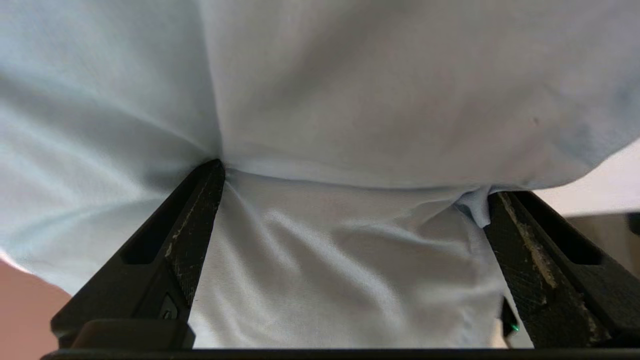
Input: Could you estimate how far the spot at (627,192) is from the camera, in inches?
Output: 7.9 in
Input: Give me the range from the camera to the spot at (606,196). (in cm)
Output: 20.5 cm
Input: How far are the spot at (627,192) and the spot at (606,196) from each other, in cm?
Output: 1.0 cm
